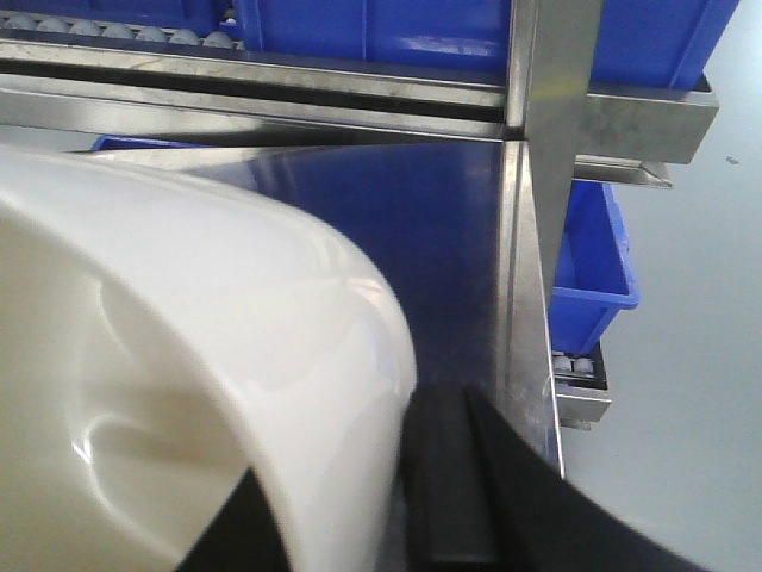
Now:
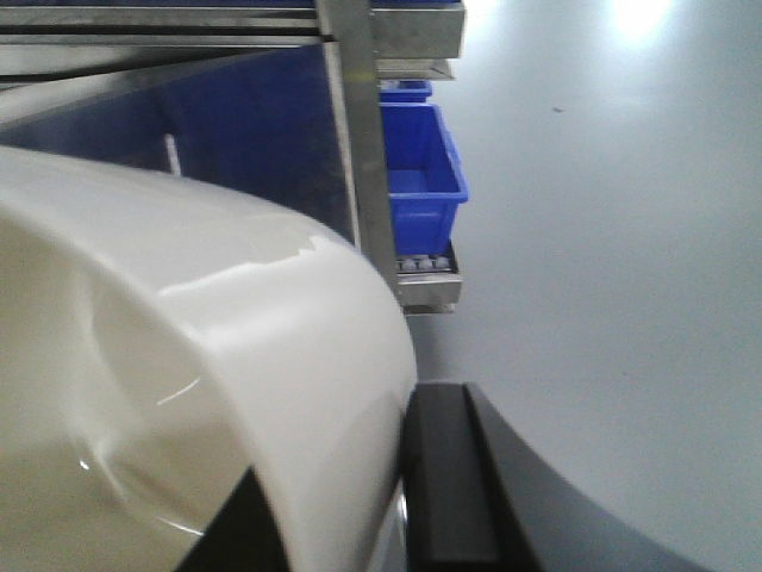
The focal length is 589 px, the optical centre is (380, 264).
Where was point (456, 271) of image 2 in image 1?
[603, 384]
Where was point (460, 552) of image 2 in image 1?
on the gripper
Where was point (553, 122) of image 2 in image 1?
[741, 191]
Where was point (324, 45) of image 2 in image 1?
[506, 145]
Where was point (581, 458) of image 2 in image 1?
out of view
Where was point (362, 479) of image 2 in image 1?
moved
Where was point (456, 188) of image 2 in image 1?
[622, 290]
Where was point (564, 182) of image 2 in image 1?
[749, 275]
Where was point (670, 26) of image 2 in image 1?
out of view
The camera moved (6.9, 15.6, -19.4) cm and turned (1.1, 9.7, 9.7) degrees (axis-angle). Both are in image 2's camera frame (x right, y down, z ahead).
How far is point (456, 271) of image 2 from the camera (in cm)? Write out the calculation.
Same point in image 1: (603, 384)
Lens distortion: small
Without the rotation = (603, 384) rotated by (-1.1, -9.7, -9.7) degrees = (513, 360)
Disparity in y = 360 - 271 = 89 px
Pixels from centre = 360 - 264 = 96 px
Depth = (focal length × move down - pixels from centre × move ahead) / disparity = (589 × 15.6 - 96 × (-19.4)) / 89 = (9188.4 - (-1862.4)) / 89 = 11050.8 / 89 = 124.2 cm
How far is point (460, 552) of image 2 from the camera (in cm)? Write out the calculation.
Same point in image 1: it moves with the camera, so can't triangulate
Depth ≈ 7.6 cm
